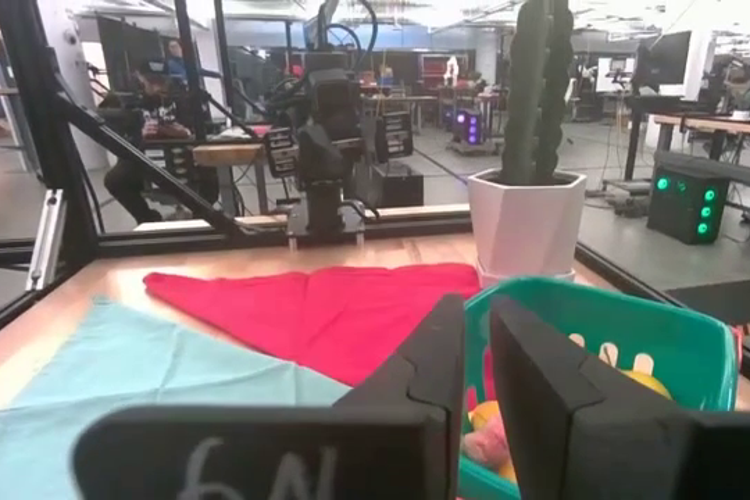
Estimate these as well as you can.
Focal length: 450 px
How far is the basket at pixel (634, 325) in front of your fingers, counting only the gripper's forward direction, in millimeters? 218 millimeters
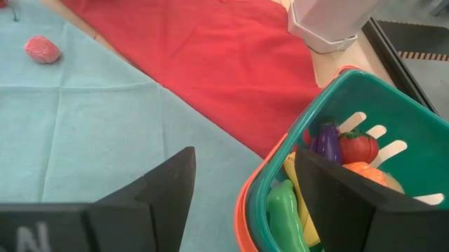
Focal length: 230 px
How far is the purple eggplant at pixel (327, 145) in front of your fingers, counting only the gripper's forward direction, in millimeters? 136 millimeters
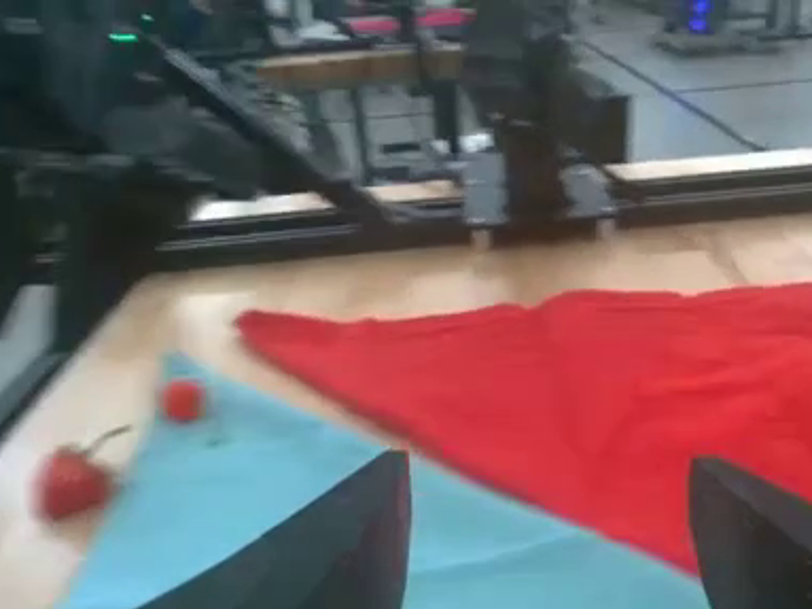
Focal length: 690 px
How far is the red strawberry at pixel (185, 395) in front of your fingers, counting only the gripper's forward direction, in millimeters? 266 millimeters
